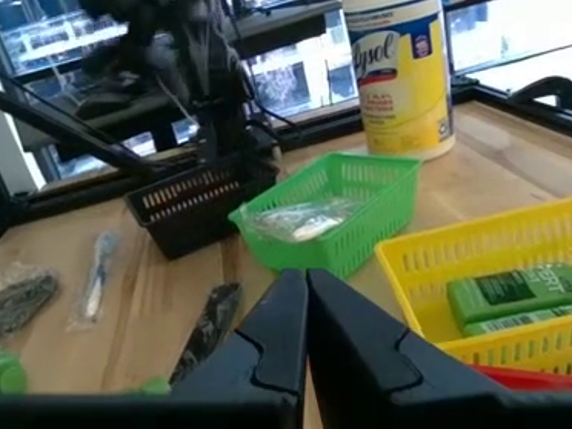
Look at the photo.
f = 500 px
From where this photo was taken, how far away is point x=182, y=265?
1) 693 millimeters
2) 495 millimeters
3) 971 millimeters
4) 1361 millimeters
2)
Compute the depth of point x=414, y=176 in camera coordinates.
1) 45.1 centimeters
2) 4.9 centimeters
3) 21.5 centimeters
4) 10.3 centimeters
1)
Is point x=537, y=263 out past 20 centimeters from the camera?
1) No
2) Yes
2)
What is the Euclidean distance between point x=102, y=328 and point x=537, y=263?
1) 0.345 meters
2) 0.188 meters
1)
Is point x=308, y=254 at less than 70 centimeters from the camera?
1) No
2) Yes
2)
